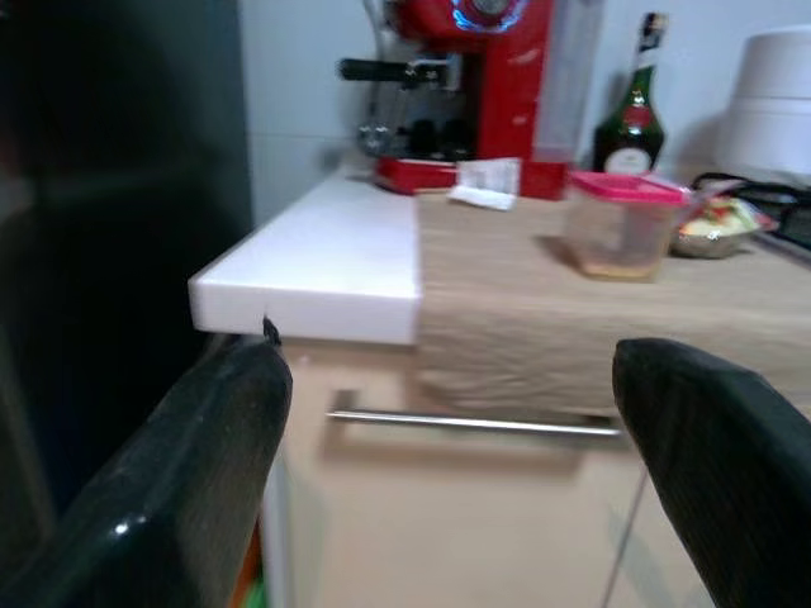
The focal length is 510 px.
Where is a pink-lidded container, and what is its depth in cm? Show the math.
Location: (621, 221)
Edge pixels: (566, 222), (671, 231)
Span in the image = sqrt((671 - 566)^2 + (231 - 222)^2) = 105 px
Real span: about 7.4 cm
Distance = focal length * real span / span in the image = 510 * 7.4 / 105 = 35.9 cm
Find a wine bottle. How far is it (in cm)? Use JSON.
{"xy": [629, 139], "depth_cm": 71.2}
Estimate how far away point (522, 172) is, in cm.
62.4
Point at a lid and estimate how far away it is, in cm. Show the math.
Location: (610, 186)
Edge pixels: (576, 185), (682, 193)
Span in the image = sqrt((682 - 576)^2 + (193 - 185)^2) = 106 px
Real span: about 7.2 cm
Distance = focal length * real span / span in the image = 510 * 7.2 / 106 = 34.6 cm
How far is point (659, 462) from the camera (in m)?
0.086
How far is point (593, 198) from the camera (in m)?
0.365
